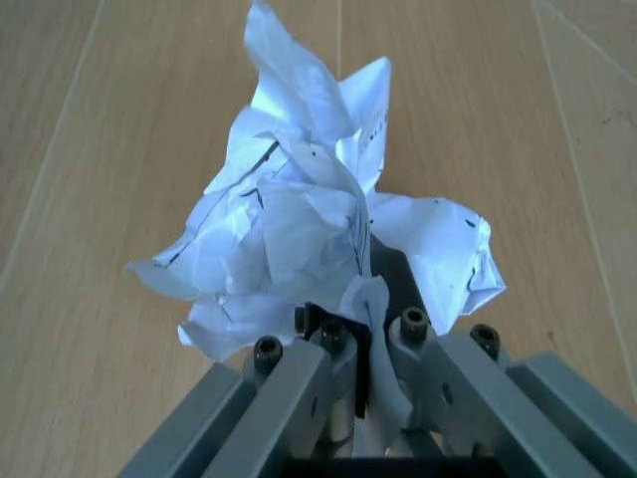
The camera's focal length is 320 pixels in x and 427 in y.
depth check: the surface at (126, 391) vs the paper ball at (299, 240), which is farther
The surface at (126, 391)
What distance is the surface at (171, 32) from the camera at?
20.6 centimeters
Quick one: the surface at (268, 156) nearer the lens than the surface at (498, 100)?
Yes
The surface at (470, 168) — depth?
19.4 centimeters
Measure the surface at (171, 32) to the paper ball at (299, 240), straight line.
16.0 centimeters
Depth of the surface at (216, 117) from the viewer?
19.1 centimeters
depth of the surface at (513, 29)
23.3 centimeters
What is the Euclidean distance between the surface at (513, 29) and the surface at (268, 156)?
21.2 centimeters
